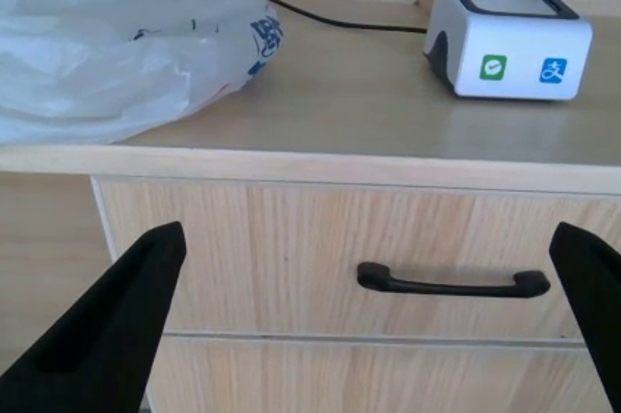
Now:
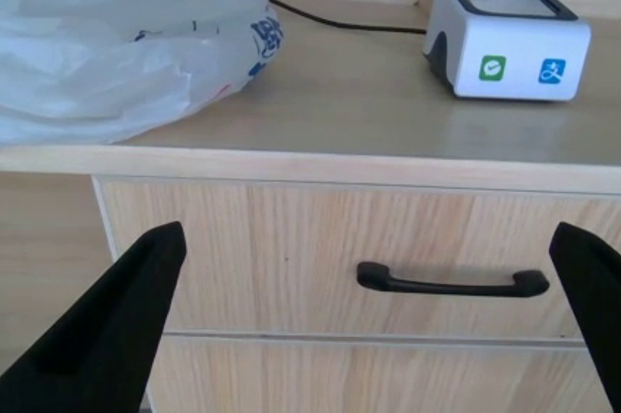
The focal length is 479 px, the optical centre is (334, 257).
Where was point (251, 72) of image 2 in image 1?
[250, 71]
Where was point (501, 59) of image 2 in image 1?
[502, 58]
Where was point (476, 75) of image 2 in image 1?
[477, 74]
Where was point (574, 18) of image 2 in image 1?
[576, 17]
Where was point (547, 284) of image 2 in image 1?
[547, 285]
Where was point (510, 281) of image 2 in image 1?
[511, 282]
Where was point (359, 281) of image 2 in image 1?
[359, 282]
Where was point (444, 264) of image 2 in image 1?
[445, 264]
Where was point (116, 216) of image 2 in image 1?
[115, 216]
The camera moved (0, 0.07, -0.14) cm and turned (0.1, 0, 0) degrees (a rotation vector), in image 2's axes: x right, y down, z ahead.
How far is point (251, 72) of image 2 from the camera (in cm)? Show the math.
In image 1: (250, 71)
Lens distortion: small
Corrected for the turn = (250, 71) rotated by (-0.1, 0, 0) degrees = (250, 72)
Shift in x = 250 - 251 = -1 px, too small to triangulate
Depth by eye: about 30.0 cm
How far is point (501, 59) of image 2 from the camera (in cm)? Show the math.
In image 1: (502, 58)
Lens distortion: small
Corrected for the turn = (502, 58) rotated by (-0.1, 0, 0) degrees = (502, 59)
Shift in x = 502 - 501 = 1 px, too small to triangulate
Depth by eye: about 32.8 cm
